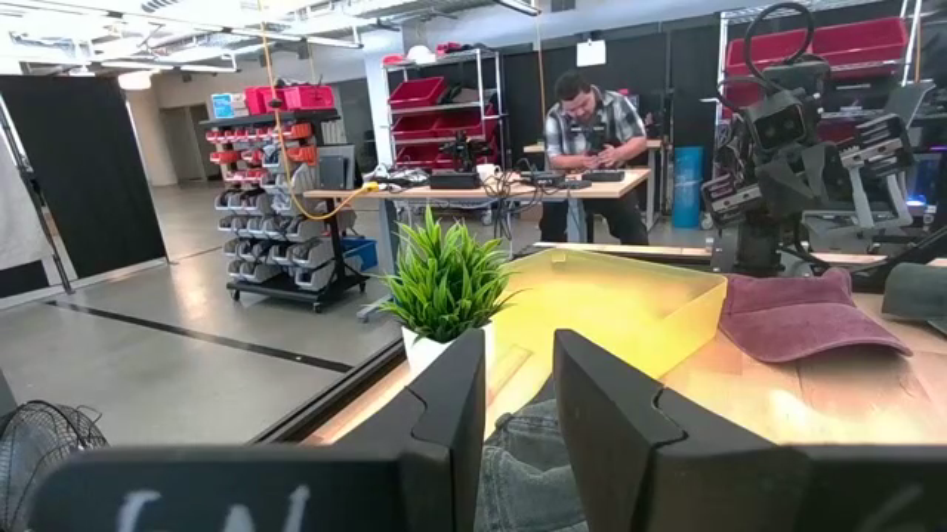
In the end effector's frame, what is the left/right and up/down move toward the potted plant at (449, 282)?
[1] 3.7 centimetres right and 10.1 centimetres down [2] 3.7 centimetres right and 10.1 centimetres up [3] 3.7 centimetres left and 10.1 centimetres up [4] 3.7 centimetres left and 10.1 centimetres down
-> [4] 3.7 centimetres left and 10.1 centimetres down
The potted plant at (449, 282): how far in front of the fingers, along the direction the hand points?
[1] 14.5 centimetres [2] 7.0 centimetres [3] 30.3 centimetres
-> [3] 30.3 centimetres
